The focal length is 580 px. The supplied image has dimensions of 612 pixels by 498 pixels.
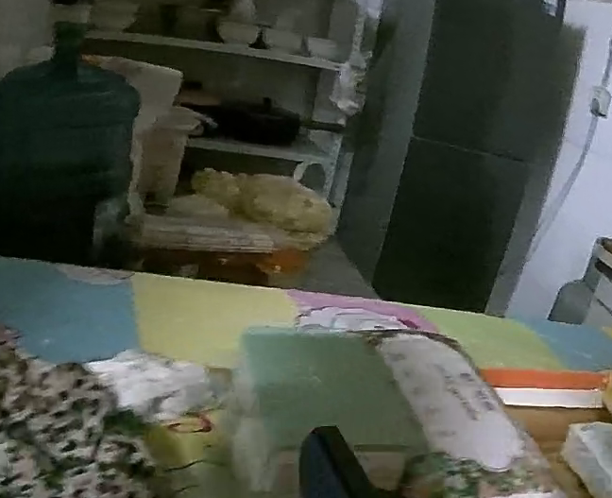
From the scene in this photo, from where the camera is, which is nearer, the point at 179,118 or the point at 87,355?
the point at 87,355

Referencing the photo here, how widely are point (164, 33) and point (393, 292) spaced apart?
50.52 inches

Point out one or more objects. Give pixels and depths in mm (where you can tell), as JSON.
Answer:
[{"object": "floral tissue pack", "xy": [451, 420], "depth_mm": 267}, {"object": "dark fridge", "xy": [470, 118], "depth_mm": 2026}, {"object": "green pack", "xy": [324, 392], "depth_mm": 252}, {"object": "black-and-white patterned cloth", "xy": [64, 477], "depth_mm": 208}, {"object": "water jug", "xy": [64, 156]}, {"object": "white cloth", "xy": [159, 378], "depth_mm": 250}]

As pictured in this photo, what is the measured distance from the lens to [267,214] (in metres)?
1.336

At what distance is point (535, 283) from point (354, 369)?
89.65 inches

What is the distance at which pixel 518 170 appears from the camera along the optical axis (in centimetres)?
219.9

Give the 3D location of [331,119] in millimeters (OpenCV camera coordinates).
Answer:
(106, -478, 2133)

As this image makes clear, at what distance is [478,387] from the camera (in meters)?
0.303

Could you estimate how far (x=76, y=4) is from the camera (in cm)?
85.1

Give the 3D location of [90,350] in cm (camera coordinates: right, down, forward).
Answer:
(-13.7, 6.5, 34.8)

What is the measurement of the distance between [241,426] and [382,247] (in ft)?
6.279

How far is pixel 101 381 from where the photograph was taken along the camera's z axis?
0.772 feet

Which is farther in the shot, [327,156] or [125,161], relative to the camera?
[327,156]

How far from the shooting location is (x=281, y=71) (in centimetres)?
220.6

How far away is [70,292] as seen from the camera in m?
0.407

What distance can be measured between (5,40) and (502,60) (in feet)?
5.485

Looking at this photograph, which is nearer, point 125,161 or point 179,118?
point 125,161

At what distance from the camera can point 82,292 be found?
1.349ft
